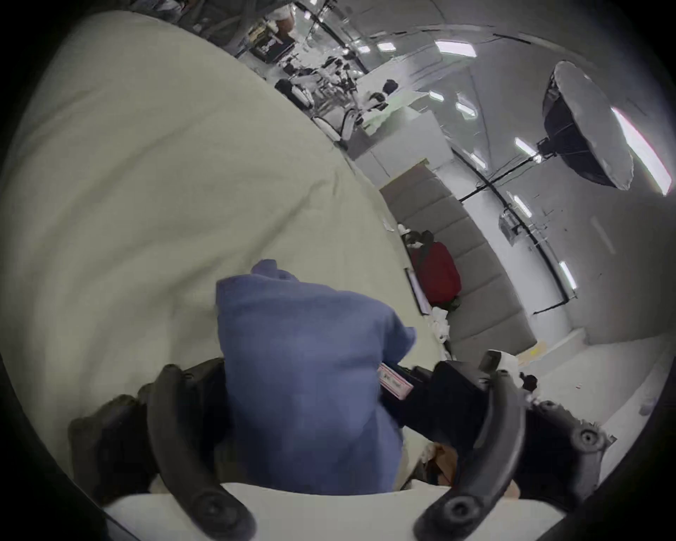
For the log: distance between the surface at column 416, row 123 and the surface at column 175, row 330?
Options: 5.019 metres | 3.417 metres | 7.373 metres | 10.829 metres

3.417 metres

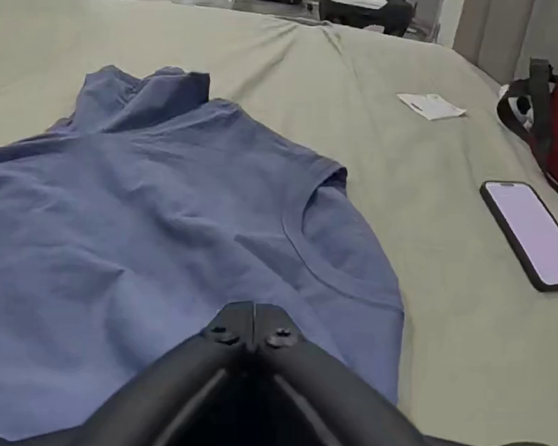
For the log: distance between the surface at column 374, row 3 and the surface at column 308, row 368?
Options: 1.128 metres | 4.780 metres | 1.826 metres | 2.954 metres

2.954 metres

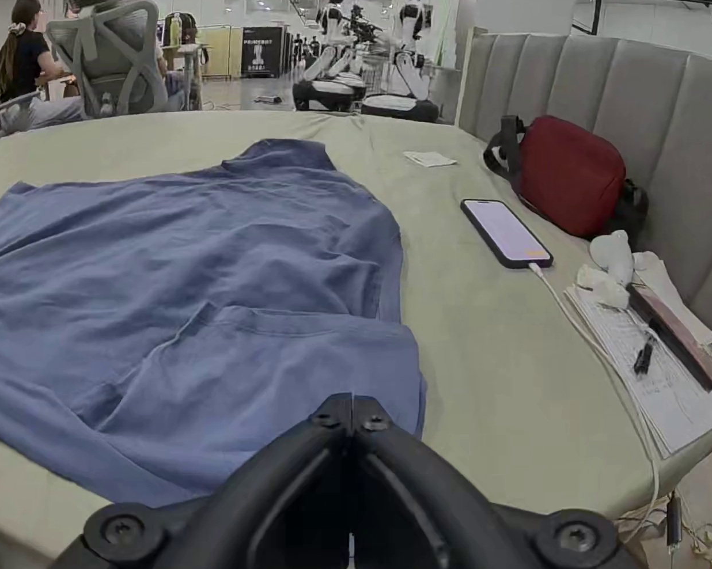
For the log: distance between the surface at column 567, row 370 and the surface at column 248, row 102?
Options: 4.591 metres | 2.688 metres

4.591 metres

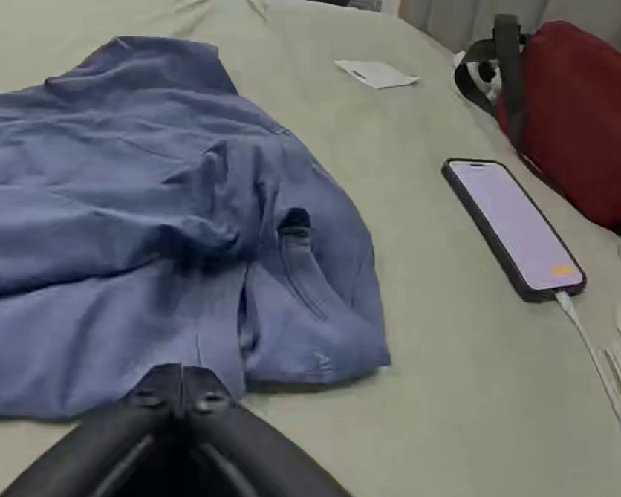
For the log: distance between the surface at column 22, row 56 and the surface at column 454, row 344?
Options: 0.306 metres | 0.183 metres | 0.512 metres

0.512 metres

